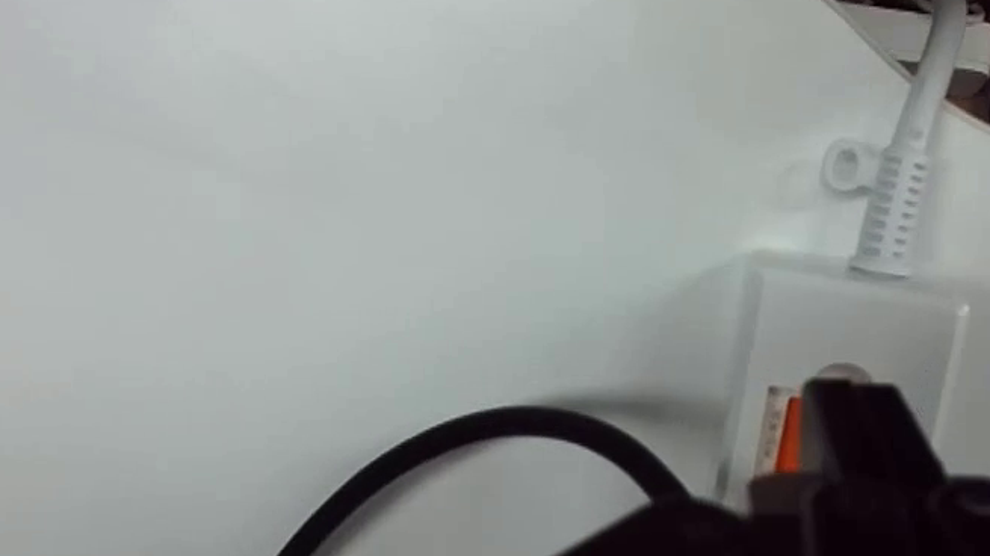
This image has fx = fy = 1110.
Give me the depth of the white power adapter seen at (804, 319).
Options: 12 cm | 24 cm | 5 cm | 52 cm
24 cm
